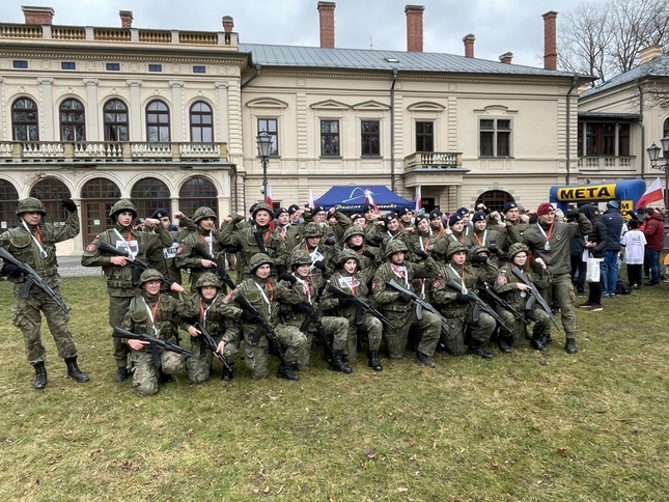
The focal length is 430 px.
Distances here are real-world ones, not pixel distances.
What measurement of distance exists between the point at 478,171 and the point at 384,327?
23495mm

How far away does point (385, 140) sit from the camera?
86.4 feet

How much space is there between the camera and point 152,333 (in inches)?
205

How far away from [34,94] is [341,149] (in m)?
16.5

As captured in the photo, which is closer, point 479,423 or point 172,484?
point 172,484

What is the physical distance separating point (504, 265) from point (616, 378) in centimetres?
211

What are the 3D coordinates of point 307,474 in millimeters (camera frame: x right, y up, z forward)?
(-219, -1820, 3517)

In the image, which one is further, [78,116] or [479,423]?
[78,116]

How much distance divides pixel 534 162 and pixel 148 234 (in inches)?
1062

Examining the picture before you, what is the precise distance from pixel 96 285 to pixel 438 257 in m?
10.2

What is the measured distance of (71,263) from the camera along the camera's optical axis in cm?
1827

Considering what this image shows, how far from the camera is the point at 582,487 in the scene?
3.28m

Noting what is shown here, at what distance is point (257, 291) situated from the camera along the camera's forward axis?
5430 millimetres

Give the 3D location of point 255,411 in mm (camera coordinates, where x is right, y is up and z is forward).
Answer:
(-841, -1711, 4607)

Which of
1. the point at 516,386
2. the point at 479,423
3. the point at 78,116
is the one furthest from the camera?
the point at 78,116

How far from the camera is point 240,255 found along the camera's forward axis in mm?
7028

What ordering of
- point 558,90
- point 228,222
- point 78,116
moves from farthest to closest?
point 558,90 > point 78,116 > point 228,222

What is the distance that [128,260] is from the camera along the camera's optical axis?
5.53m

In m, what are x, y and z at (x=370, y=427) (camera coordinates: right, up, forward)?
(0.36, -1.73, 4.22)

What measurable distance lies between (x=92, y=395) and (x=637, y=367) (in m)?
6.83

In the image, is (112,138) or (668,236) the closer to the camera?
(668,236)

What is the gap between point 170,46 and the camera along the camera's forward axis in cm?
2255

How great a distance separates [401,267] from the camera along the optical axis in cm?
617
